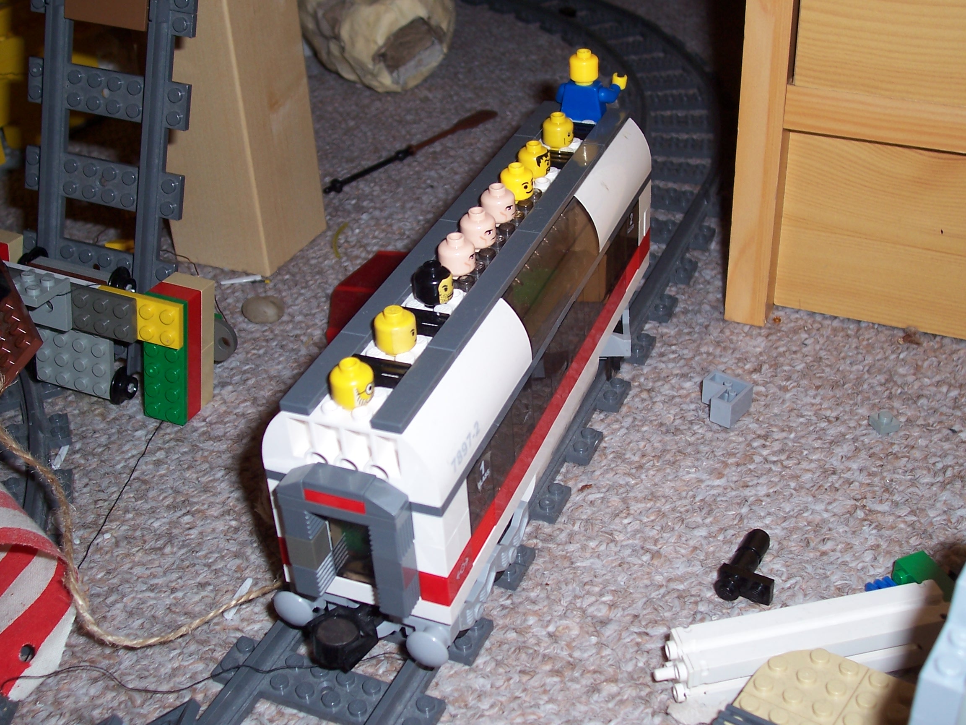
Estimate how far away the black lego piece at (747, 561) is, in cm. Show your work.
Endpoints: (758, 528), (758, 603)
Actual size ≈ 2.3 cm
Size in pixels = 603 − 528 = 75 px
Focal length ≈ 1170 px
Depth = focal length × actual size / size in pixels = 1170 × 2.3 / 75 = 35.9 cm
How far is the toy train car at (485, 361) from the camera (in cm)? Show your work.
Endpoints: (616, 105), (344, 612)
Actual size ≈ 18.0 cm
Size in pixels = √((616 − 344)² + (612 − 105)²) = 575 px
Depth = focal length × actual size / size in pixels = 1170 × 18.0 / 575 = 36.6 cm
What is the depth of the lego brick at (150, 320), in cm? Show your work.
Endpoints: (99, 288), (183, 309)
Actual size ≈ 3.0 cm
Size in pixels = √((183 − 99)² + (309 − 288)²) = 87 px
Depth = focal length × actual size / size in pixels = 1170 × 3.0 / 87 = 40.3 cm
